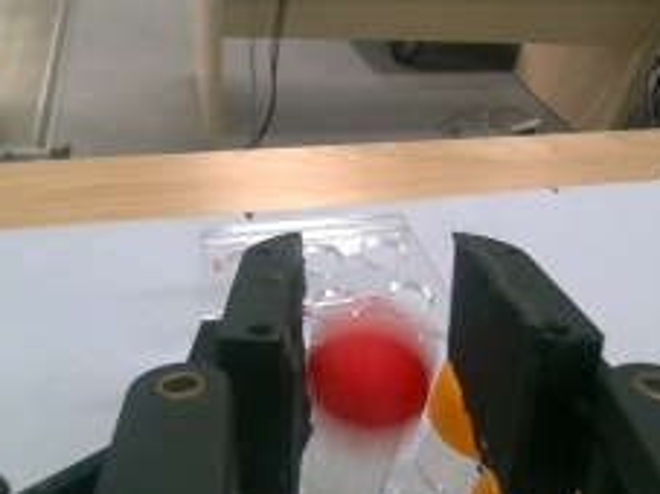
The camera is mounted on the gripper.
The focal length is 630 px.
camera depth of the rack seen at [382, 239] (m)	0.23
nearer item, the red-capped tube seen at [367, 373] vs the point at [129, 379]	red-capped tube seen at [367, 373]
the point at [236, 10] vs the point at [548, 108] nearer camera	point at [236, 10]
camera range to the point at [135, 120] (m)	1.79
